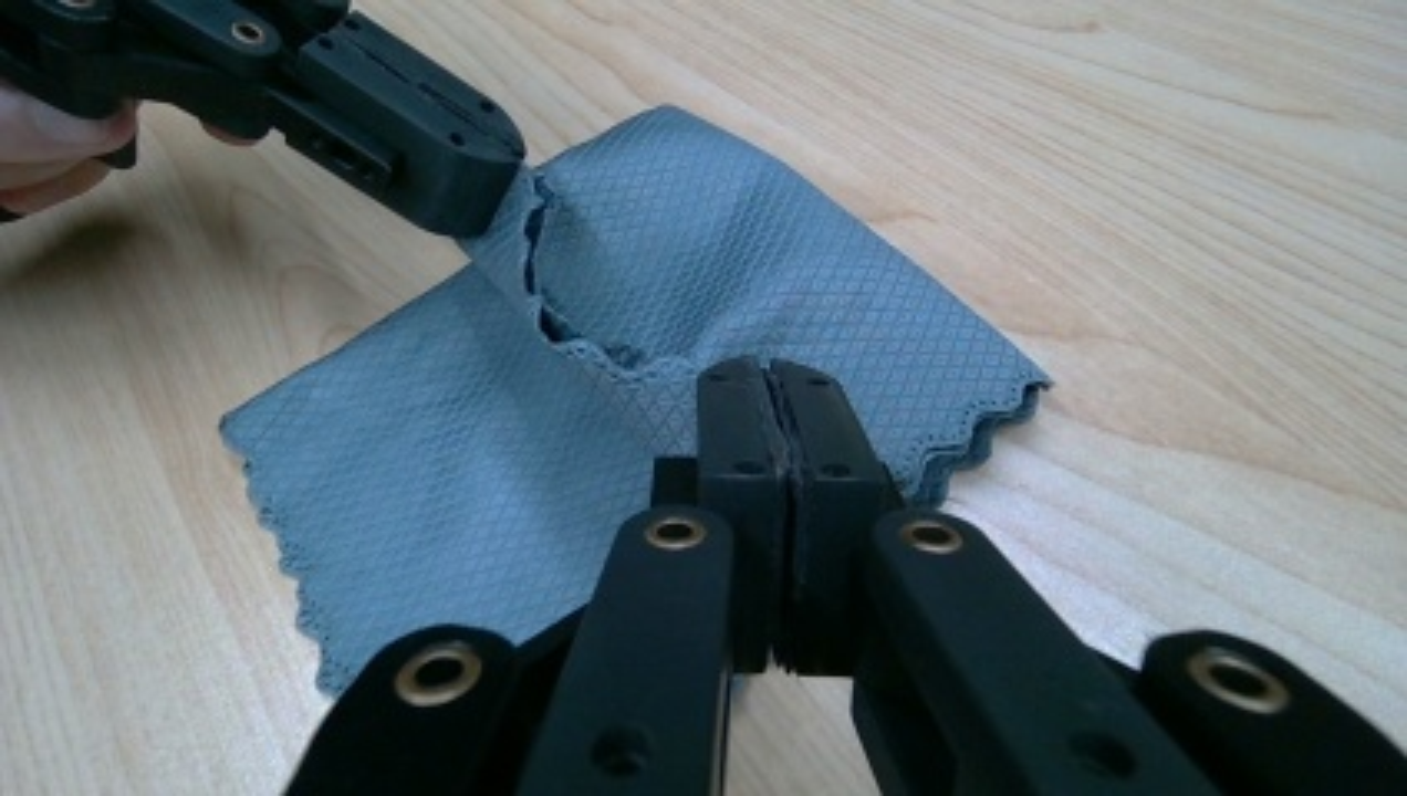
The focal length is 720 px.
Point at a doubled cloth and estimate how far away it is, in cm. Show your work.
Position in the image: (452, 449)
Edge pixels: (248, 487), (916, 266)
Size in the image = √((916 - 248)² + (487 - 266)²) = 704 px
Real size ≈ 14.9 cm
Distance = focal length × real size / size in the image = 720 × 14.9 / 704 = 15.2 cm
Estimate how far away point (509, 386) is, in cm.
16.1
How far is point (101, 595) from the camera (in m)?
0.147
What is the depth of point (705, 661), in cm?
5.5
